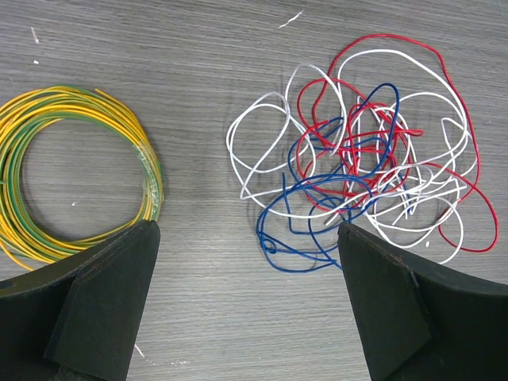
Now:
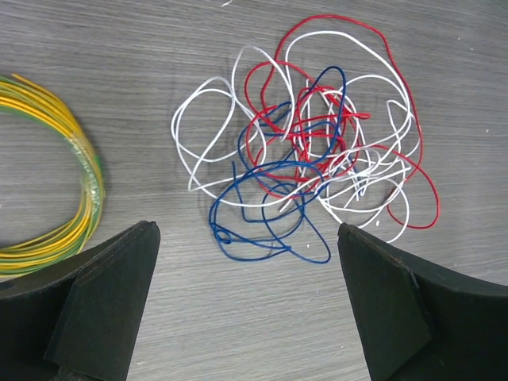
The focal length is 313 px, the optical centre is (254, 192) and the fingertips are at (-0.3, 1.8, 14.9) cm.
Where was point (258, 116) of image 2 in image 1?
[310, 130]
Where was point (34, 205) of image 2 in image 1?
[102, 204]
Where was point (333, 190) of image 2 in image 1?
[381, 207]
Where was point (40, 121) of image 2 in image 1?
[113, 130]
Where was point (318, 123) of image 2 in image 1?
[368, 139]
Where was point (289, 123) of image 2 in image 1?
[339, 138]
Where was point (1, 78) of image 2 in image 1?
[87, 92]
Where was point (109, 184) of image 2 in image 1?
[168, 189]
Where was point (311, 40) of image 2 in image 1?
[364, 59]
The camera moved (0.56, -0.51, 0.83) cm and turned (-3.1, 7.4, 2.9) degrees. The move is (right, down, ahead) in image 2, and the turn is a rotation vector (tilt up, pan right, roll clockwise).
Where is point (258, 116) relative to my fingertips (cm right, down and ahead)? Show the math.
In image 1: (310, 130)
Lens distortion: small
Without the rotation = (310, 130) rotated by (3.1, -7.4, -2.9) degrees = (266, 111)
Parallax in x = 266 - 258 = 8 px, too small to triangulate
Depth ~ 23.6 cm
Right of the camera = (x - centre x) * depth / focal length = (258 - 254) * 23.6 / 313 = 0.3 cm
Down from the camera = (y - centre y) * depth / focal length = (116 - 192) * 23.6 / 313 = -5.7 cm
From the fingertips = (right, down, depth) - fingertips = (0.3, -5.7, 23.6) - (-0.3, 1.8, 14.9) = (0.6, -7.5, 8.7) cm
Would the fingertips close on that exact spot? no
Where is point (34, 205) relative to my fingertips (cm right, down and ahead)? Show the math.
In image 1: (102, 204)
Lens distortion: small, but the shift is too small to rely on once the turn is undone
Depth ~ 20.9 cm
Right of the camera ~ -14.9 cm
Down from the camera ~ 0.9 cm
From the fingertips = (right, down, depth) - fingertips = (-14.9, 0.9, 20.9) - (-0.3, 1.8, 14.9) = (-14.6, -0.9, 6.0) cm
Would the fingertips close on that exact spot? no
